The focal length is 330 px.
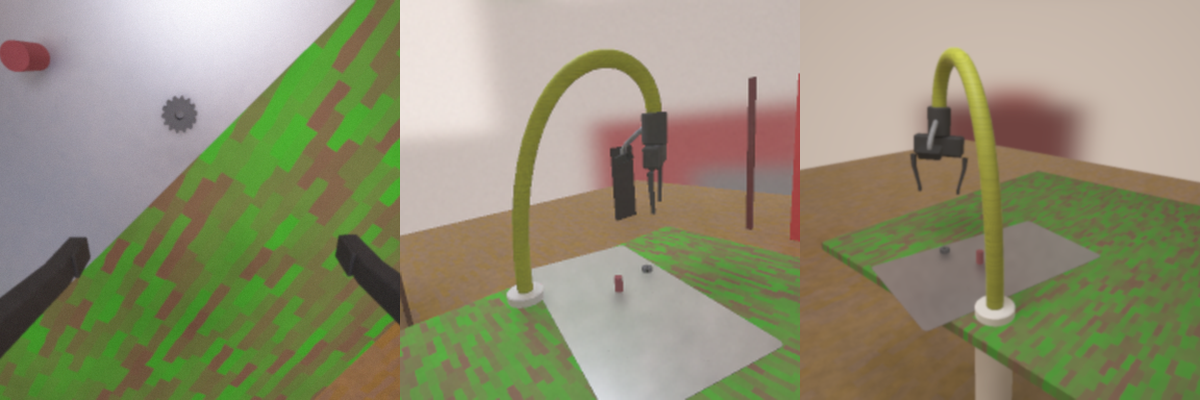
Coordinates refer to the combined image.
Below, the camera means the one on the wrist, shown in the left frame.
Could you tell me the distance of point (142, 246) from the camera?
1.128ft

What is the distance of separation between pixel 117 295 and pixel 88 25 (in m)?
0.266

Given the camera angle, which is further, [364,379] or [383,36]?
[364,379]

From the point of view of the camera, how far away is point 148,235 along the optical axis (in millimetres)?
339

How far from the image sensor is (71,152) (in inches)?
11.96

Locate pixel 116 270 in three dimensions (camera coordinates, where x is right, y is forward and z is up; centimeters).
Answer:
(-9.0, 35.5, -7.6)

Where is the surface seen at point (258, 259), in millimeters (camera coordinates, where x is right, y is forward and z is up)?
(63, 351, -64)

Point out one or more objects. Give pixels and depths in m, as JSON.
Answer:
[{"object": "cylinder", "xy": [24, 55], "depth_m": 0.238}, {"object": "gear", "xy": [179, 121], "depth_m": 0.282}]

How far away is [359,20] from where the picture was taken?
26.5cm

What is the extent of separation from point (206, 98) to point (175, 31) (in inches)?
2.26

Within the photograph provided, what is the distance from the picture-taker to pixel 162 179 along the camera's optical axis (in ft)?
1.032

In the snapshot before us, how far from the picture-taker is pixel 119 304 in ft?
1.223

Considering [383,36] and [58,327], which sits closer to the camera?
[383,36]

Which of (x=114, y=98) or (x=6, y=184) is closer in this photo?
(x=114, y=98)

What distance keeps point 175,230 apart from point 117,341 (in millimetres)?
164

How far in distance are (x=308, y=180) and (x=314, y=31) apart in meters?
0.129

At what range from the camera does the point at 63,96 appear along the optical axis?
0.285m

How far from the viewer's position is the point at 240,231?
338mm
